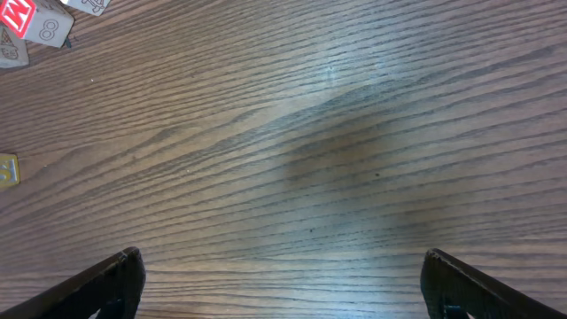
**Question:** Guess how far the point at 486,218 is from the lens. Give it in centimeters. Answer in a sentence.
**Answer:** As far as I can tell, the point at 486,218 is 19.3 centimetres from the camera.

**Question:** Depth to the point at 394,198, please. Give it in centimeters. Answer in a sentence.
**Answer:** The point at 394,198 has a depth from the camera of 20.5 centimetres.

**Question:** Range to the point at 293,58, in centimeters? Answer in a sentence.
**Answer:** The camera is separated from the point at 293,58 by 20.5 centimetres.

**Question:** Give the depth of the point at 244,243 relative to the camera. Give it in centimeters. Answer in a sentence.
**Answer:** The z-distance from the camera to the point at 244,243 is 23.9 centimetres.

**Question:** distance from camera to the point at 73,148, in centimeters? Answer in a sentence.
**Answer:** From where the picture was taken, the point at 73,148 is about 26.4 centimetres away.

